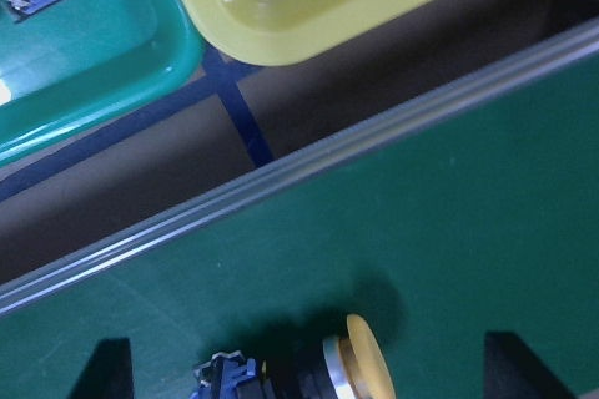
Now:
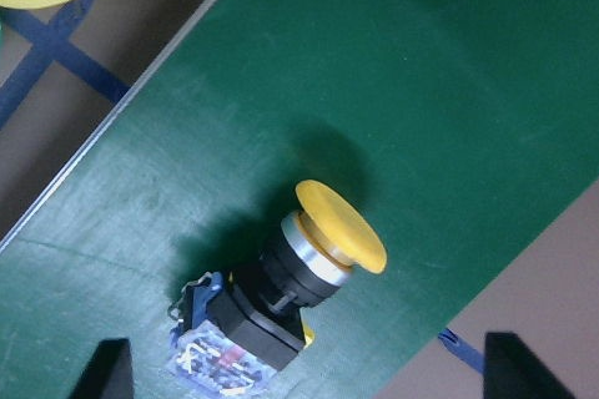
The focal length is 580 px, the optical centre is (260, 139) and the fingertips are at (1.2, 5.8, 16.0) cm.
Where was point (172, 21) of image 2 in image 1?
[325, 109]
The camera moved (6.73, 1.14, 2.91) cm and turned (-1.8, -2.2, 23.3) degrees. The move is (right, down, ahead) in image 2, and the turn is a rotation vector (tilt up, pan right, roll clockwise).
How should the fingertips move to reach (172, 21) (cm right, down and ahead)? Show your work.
Same point in image 1: (325, 109)
Lens distortion: small
Corrected for the turn = (325, 109) rotated by (1.8, 2.2, -23.3) degrees = (326, 63)
Parallax in x = 326 - 172 = 154 px
Pixels from centre = 326 - 260 = 66 px
Depth = (focal length · move right - pixels from centre · move ahead) / parallax = (580 · 6.73 - 66 · 2.91) / 154 = (3903.4 - 192.06) / 154 = 3711.34 / 154 = 24.1 cm
Right of the camera = (x - centre x) · depth / focal length = (172 - 260) · 24.1 / 580 = -3.7 cm
Down from the camera = (y - centre y) · depth / focal length = (21 - 139) · 24.1 / 580 = -4.9 cm
From the fingertips = (right, down, depth) - fingertips = (-3.7, -4.9, 24.1) - (1.2, 5.8, 16.0) = (-4.9, -10.7, 8.1) cm
Between the fingers? no
